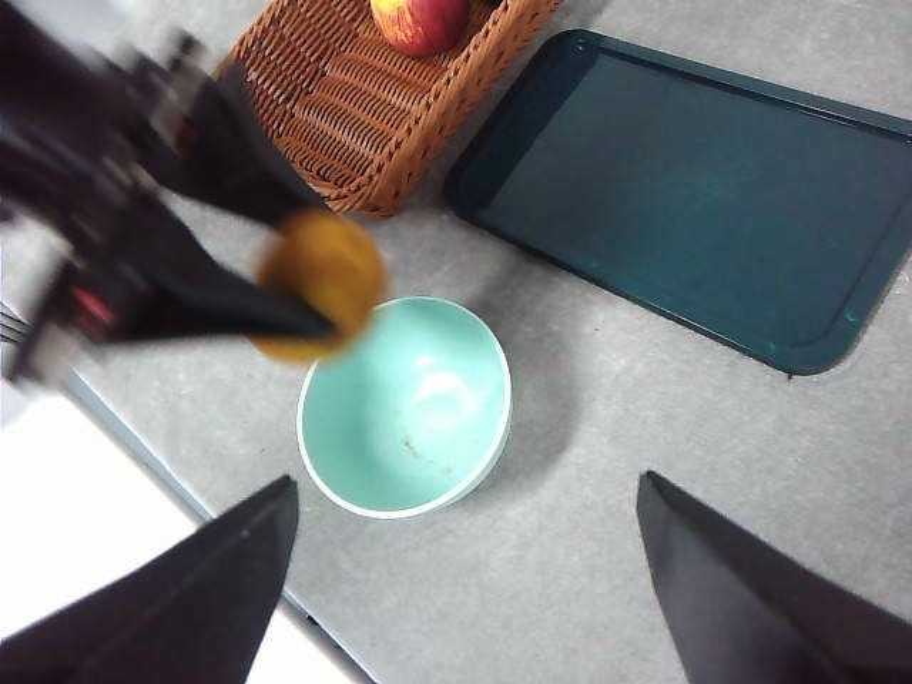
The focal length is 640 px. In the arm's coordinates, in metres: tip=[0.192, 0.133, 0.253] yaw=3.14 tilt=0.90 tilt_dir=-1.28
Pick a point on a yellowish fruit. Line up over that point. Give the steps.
Yellowish fruit: pixel (321, 282)
Going straight down, the gripper lands at: (622, 605)
Gap right in the image ≈ -0.075 m
Gap up in the image ≈ 0.094 m
Image right, in the arm's axes = (cos(yaw), sin(yaw)) = (cos(3.14), sin(3.14)) = (-1.000, 0.002)
Image up, in the arm's axes = (-sin(yaw), cos(yaw)) = (-0.002, -1.000)
Move = gap right × image right + gap up × image up = -0.075 × (-1.000, 0.002) + 0.094 × (-0.002, -1.000) = (0.075, -0.094) m
New position = tip + move = (0.192, 0.133) + (0.075, -0.094) = (0.267, 0.039) m
Distance to move = √(0.075² + (-0.094)²) = 0.120 m
Lined up before moving (within 0.02 m)? 0.120 ≥ 0.02, so no
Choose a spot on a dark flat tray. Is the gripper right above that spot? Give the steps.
Dark flat tray: pixel (691, 193)
Going straight down, the gripper lands at: (622, 605)
Gap right in the image ≈ 0.067 m
Gap up in the image ≈ 0.227 m
Image right, in the arm's axes = (cos(yaw), sin(yaw)) = (cos(3.14), sin(3.14)) = (-1.000, 0.002)
Image up, in the arm's axes = (-sin(yaw), cos(yaw)) = (-0.002, -1.000)
Move = gap right × image right + gap up × image up = 0.067 × (-1.000, 0.002) + 0.227 × (-0.002, -1.000) = (-0.067, -0.227) m
New position = tip + move = (0.192, 0.133) + (-0.067, -0.227) = (0.125, -0.094) m
Distance to move = √((-0.067)² + (-0.227)²) = 0.237 m
Lined up (within 0.02 m)? 0.237 ≥ 0.02, so no
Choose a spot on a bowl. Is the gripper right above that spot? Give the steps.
Bowl: pixel (406, 408)
Going straight down, the gripper lands at: (622, 605)
Gap right in the image ≈ -0.118 m
Gap up in the image ≈ 0.114 m
Image right, in the arm's axes = (cos(yaw), sin(yaw)) = (cos(3.14), sin(3.14)) = (-1.000, 0.002)
Image up, in the arm's axes = (-sin(yaw), cos(yaw)) = (-0.002, -1.000)
Move = gap right × image right + gap up × image up = -0.118 × (-1.000, 0.002) + 0.114 × (-0.002, -1.000) = (0.118, -0.114) m
New position = tip + move = (0.192, 0.133) + (0.118, -0.114) = (0.310, 0.019) m
Distance to move = √(0.118² + (-0.114)²) = 0.164 m
Lined up (within 0.02 m)? 0.164 ≥ 0.02, so no
